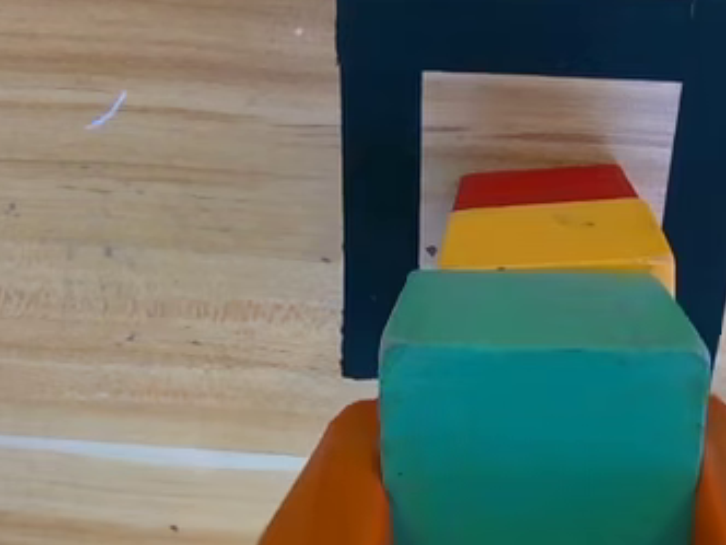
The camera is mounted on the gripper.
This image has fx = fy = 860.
point (176, 473) distance from lens: 262 millimetres
point (143, 517) distance from lens: 269 millimetres
point (484, 239) distance from lens: 162 millimetres
point (158, 209) distance from lens: 237 millimetres
